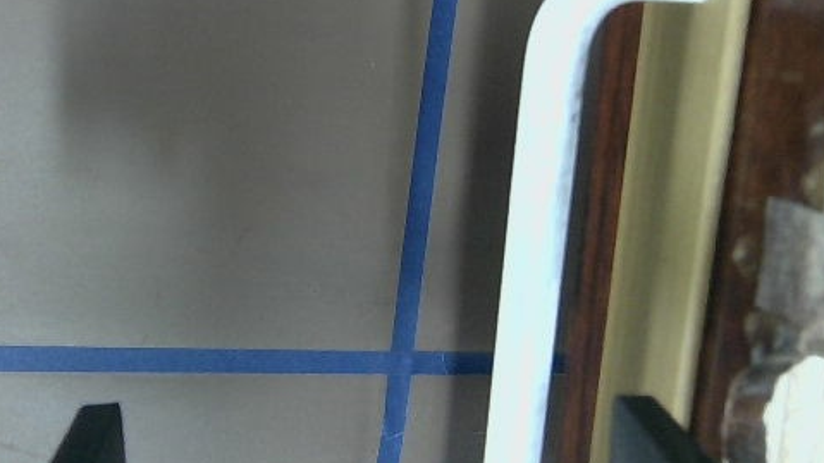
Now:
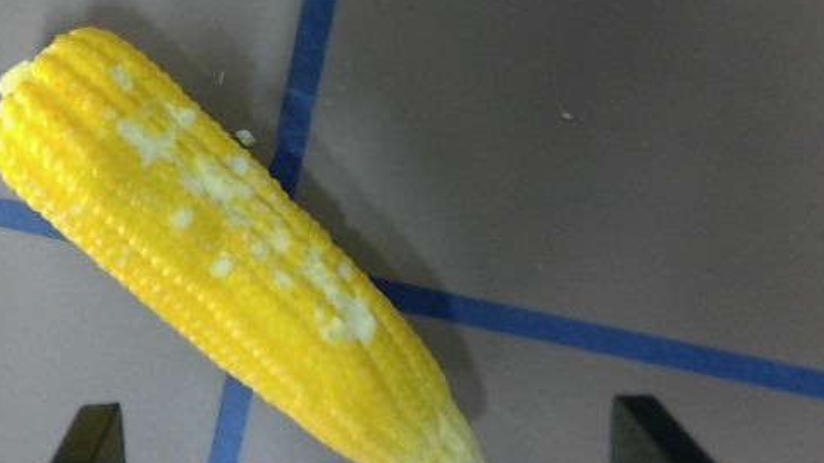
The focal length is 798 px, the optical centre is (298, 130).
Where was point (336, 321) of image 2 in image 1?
out of view
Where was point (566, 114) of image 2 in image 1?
out of view
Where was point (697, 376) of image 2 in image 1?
[162, 375]
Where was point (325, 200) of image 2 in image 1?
out of view
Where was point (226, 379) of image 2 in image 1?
out of view
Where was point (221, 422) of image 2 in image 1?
out of view
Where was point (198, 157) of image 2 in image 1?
out of view
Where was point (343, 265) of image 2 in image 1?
out of view
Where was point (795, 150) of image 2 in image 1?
[196, 171]
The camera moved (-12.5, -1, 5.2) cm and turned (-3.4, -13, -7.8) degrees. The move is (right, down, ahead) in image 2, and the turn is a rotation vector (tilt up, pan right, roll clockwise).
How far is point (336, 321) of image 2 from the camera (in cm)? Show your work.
In image 1: out of view, so can't triangulate
Depth ≈ 22.2 cm
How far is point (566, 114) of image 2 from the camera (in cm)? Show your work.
In image 1: out of view, so can't triangulate
Depth ≈ 24.7 cm
